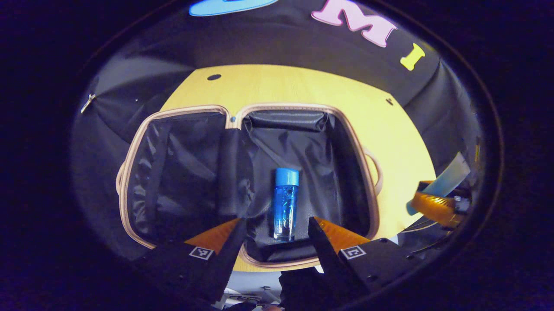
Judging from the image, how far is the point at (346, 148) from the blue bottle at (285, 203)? 0.162 m
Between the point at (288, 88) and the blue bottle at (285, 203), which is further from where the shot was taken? The point at (288, 88)
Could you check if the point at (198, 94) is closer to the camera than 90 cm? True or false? True
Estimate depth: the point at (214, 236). 0.088 m
